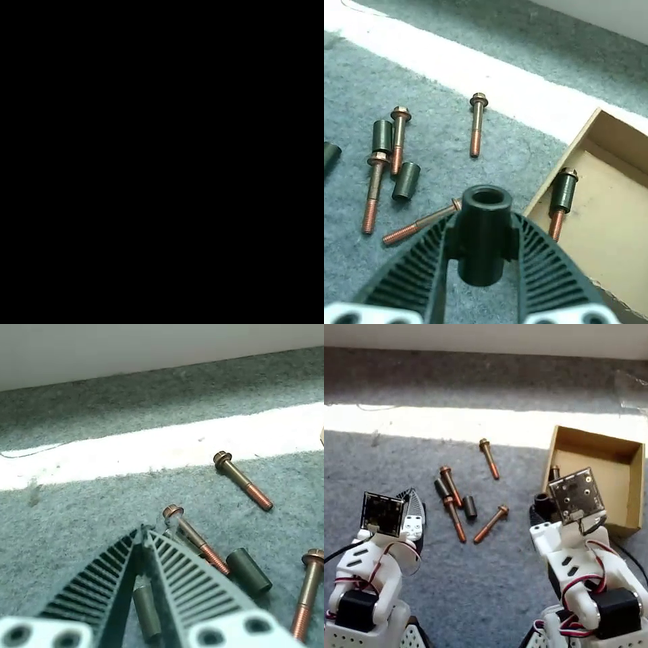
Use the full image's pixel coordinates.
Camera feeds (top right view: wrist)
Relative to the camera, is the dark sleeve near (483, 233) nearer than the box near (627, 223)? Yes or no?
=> yes
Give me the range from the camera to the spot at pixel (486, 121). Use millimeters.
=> roughly 335 mm
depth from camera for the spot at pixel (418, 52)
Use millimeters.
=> roughly 375 mm
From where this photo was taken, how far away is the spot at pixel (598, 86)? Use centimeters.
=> roughly 37.9 cm
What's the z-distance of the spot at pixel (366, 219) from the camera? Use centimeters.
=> roughly 26.4 cm
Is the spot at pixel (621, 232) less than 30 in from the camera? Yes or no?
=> yes
